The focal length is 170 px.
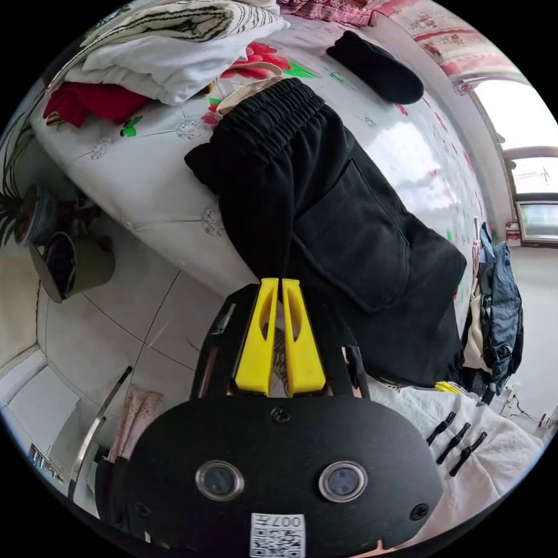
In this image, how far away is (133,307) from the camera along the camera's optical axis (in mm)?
744

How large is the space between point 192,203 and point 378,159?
30.6 centimetres

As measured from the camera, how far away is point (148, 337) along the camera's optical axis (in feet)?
2.550

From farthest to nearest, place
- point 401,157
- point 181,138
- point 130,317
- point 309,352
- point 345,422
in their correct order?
point 130,317
point 401,157
point 181,138
point 309,352
point 345,422

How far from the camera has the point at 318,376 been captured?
0.205 ft

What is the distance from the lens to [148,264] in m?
0.762

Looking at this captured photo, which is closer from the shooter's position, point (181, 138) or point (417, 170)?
point (181, 138)

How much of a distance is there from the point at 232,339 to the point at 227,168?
133mm

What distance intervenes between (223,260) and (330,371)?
138 millimetres

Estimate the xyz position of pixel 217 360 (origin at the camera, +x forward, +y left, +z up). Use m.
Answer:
(0.068, 0.027, -0.035)

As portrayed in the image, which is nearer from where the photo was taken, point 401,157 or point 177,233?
point 177,233

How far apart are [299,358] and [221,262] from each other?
4.98 inches

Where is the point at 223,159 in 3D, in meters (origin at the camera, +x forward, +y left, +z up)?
(0.124, 0.048, 0.101)

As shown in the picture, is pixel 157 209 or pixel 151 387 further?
pixel 151 387

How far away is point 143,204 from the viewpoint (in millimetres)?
135

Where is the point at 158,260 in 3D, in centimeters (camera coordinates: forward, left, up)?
(77.6, 62.3, 9.5)

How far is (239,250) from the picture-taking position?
161mm

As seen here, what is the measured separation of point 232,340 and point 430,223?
1.534 feet

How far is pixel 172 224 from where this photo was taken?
147 millimetres

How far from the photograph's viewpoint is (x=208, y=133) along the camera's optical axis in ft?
0.474

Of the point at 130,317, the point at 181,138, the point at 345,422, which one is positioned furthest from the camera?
the point at 130,317

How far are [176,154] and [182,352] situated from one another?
0.995 meters

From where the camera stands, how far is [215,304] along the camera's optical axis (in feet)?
2.964
